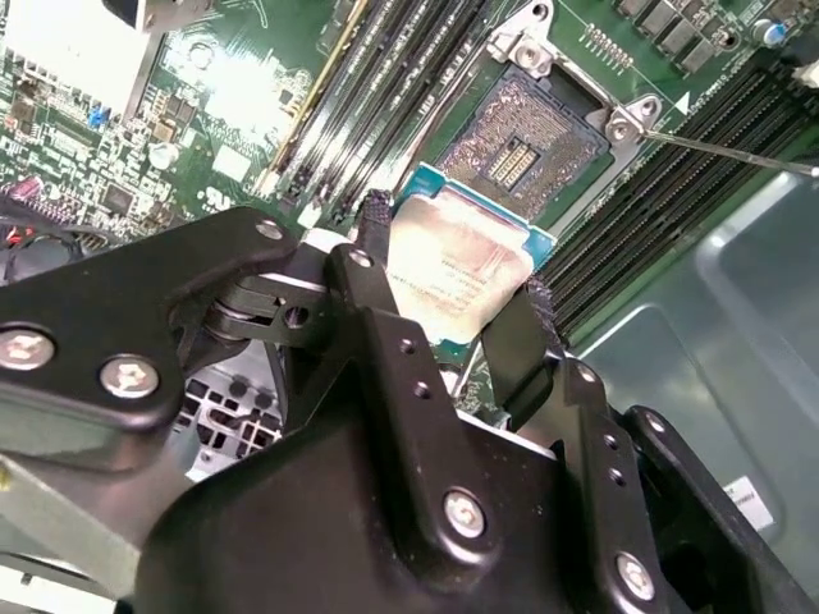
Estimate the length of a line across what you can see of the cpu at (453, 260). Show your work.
True span ~ 4.2 cm
Endpoints: (394, 215), (507, 301)
Span in the image = sqrt((507 - 394)**2 + (301 - 215)**2) = 142 px
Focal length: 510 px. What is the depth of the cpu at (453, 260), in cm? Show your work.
Depth = focal length * true span / span in the image = 510 * 4.2 / 142 = 15.1 cm
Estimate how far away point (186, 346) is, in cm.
8.8
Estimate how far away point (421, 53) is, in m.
0.183
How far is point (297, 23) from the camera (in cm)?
18.1
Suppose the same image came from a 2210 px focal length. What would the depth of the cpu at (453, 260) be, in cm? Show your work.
Depth = focal length * true span / span in the image = 2210 * 4.2 / 142 = 65.4 cm
